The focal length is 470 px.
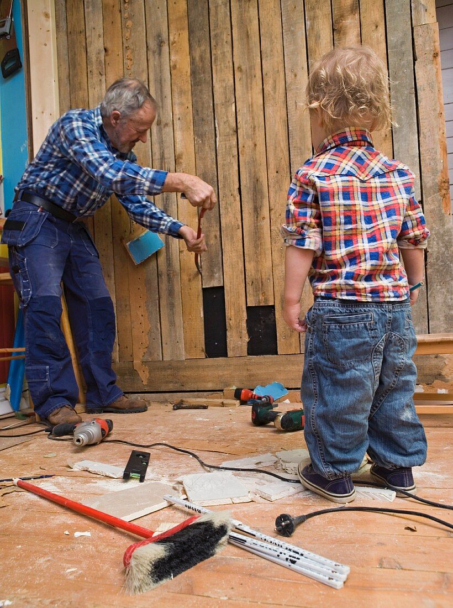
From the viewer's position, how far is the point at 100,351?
2914 millimetres

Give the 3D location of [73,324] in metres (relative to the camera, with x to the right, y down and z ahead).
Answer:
(-0.97, 0.13, 2.97)

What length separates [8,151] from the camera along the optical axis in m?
3.31

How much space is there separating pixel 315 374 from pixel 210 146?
7.06 feet

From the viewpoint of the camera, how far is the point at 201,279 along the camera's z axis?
306 centimetres

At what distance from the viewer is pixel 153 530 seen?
1134 mm

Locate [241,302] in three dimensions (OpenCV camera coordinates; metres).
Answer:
(0.09, -0.01, 2.97)

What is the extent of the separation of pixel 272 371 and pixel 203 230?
1.00 meters

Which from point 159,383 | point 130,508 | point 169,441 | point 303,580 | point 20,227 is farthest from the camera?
point 159,383

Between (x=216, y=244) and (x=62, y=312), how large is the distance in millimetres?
1052

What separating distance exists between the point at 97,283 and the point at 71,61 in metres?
1.68

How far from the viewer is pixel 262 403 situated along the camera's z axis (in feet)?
7.40

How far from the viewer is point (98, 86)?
3.29 meters

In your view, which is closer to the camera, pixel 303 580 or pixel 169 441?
pixel 303 580

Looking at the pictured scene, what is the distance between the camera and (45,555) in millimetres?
1043

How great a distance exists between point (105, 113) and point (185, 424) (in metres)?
1.77

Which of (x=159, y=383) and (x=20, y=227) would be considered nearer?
(x=20, y=227)

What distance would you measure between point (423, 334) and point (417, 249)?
1.34 m

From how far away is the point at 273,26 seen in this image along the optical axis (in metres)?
2.91

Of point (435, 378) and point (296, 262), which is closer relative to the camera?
point (296, 262)

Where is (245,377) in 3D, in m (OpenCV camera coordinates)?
(0.12, 0.46, 2.94)

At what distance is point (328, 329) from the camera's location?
1.29 m

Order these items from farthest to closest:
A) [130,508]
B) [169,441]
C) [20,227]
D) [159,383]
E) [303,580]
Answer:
[159,383], [20,227], [169,441], [130,508], [303,580]
